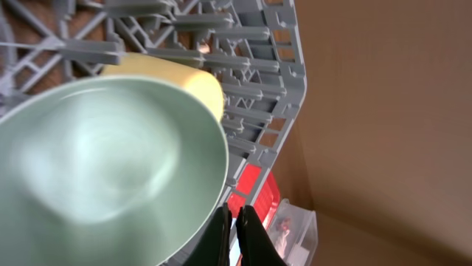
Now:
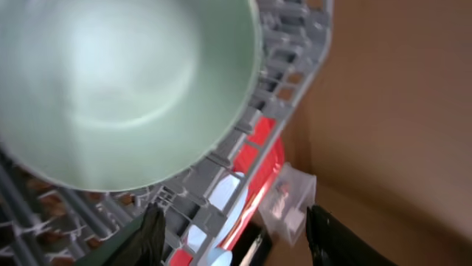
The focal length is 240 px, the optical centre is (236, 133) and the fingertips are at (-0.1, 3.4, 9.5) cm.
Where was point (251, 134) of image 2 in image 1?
[237, 185]
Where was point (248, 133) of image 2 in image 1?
[233, 186]
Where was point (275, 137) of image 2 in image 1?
[262, 184]
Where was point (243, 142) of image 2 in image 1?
[229, 193]
